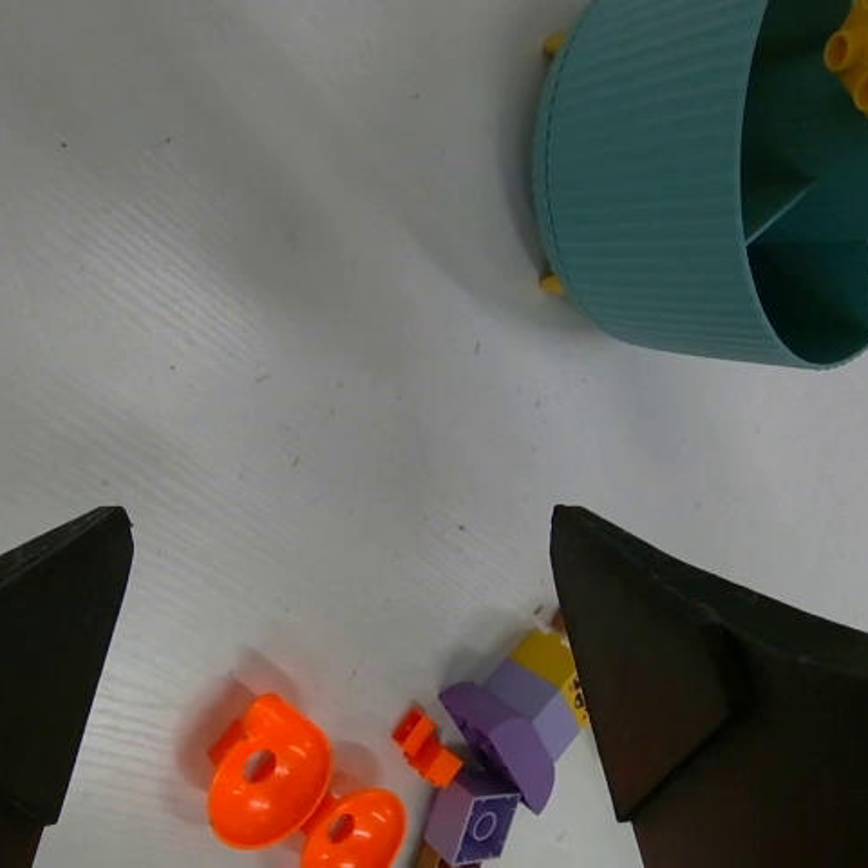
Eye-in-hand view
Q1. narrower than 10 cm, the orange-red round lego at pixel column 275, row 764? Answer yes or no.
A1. Yes

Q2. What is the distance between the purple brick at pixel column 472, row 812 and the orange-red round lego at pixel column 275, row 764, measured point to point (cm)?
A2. About 10.2 cm

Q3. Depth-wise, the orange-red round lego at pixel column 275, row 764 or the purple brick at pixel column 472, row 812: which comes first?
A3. The orange-red round lego

